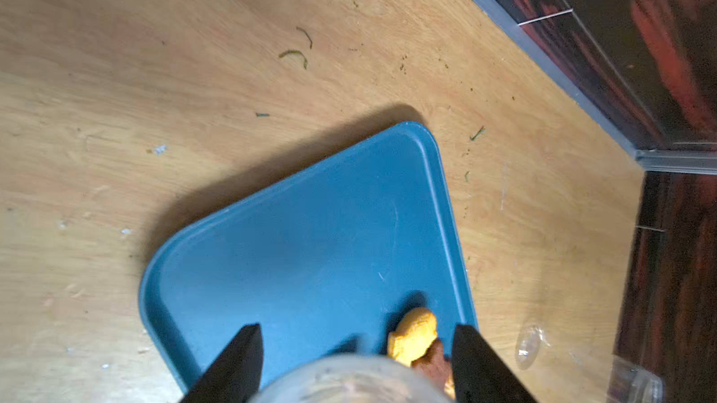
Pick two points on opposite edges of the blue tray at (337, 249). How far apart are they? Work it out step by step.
Actual span ≈ 23.3 cm
Edges: (139, 302), (455, 230)
Apparent span = √((455 − 139)² + (302 − 230)²) = 324 px
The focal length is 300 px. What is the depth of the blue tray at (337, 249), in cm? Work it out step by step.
Depth = focal length × actual span ÷ apparent span = 300 × 23.3 ÷ 324 = 21.6 cm
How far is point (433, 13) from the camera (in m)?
0.258
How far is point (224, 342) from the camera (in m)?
0.178
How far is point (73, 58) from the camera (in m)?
0.136
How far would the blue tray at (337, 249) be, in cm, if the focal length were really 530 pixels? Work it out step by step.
Depth = focal length × actual span ÷ apparent span = 530 × 23.3 ÷ 324 = 38.1 cm
